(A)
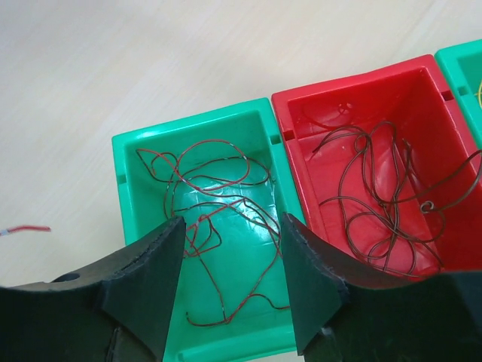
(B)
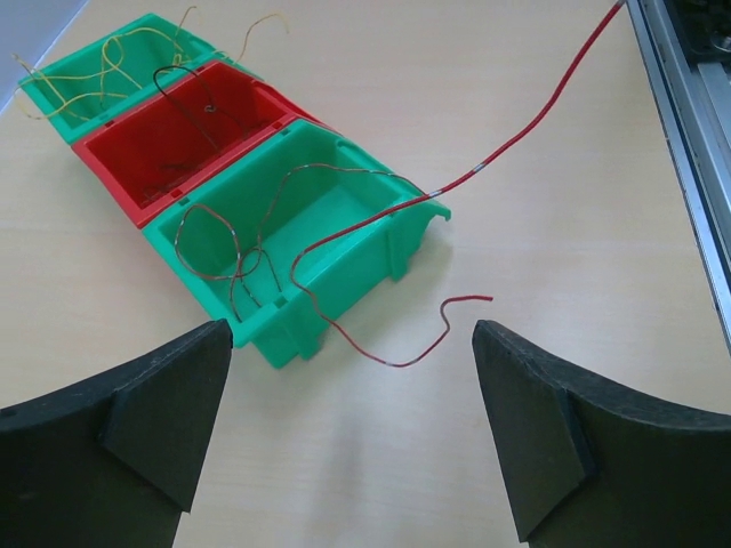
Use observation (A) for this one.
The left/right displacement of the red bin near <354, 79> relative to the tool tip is 8.5 cm to the right.
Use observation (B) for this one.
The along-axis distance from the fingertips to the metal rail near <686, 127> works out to 27.8 cm.
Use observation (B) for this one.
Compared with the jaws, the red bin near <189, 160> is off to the left.
